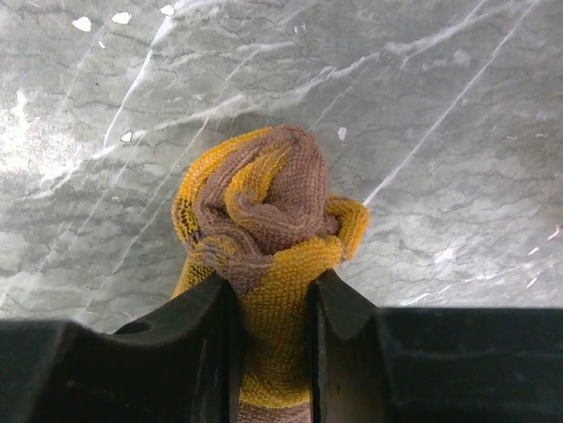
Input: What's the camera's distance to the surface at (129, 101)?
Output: 124 mm
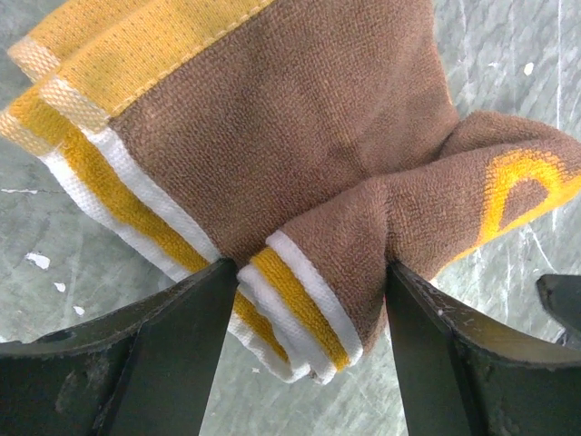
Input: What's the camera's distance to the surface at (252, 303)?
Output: 131 mm
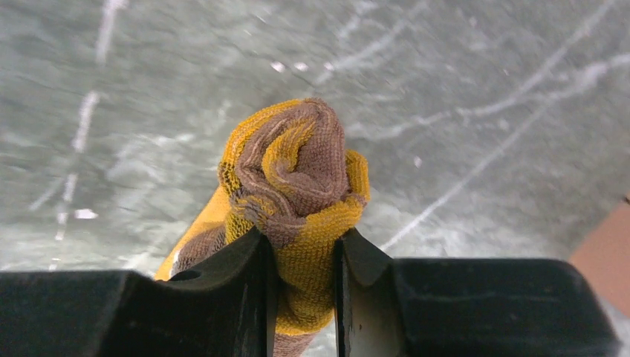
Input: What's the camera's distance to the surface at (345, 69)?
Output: 155 mm
